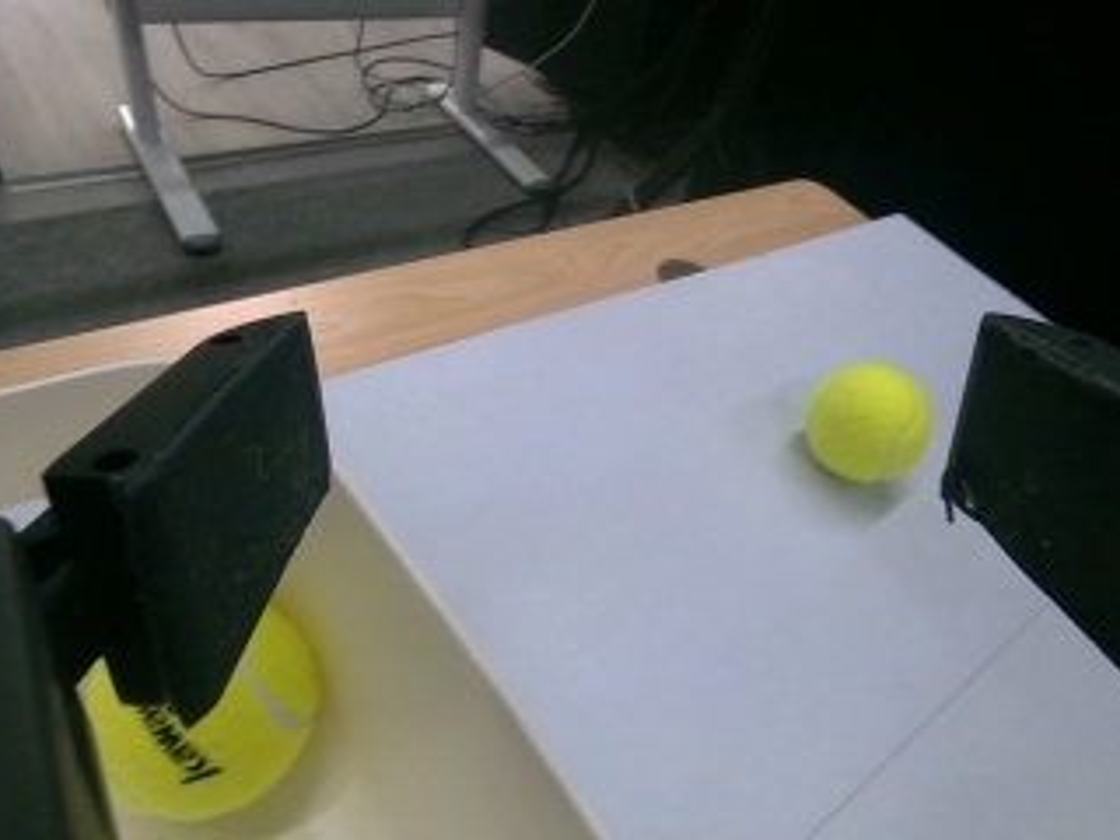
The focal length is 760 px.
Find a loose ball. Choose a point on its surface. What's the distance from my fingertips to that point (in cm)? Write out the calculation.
Where the fingertips would meet: at (624, 387), depth ≈ 10.8 cm
Loose ball: at (869, 421), depth ≈ 39.3 cm
Ahead = object depth - fingertip depth = 39.3 - 10.8 = 28.5 cm
Right of the fingertips ≈ 14.0 cm
Down from the fingertips ≈ 0.5 cm
Distance = √(ahead² + right² + down²) = √(28.5² + 14.0² + 0.5²) = 31.8 cm
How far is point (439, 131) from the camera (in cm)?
201.7
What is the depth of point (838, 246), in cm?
62.9
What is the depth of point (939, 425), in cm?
49.3
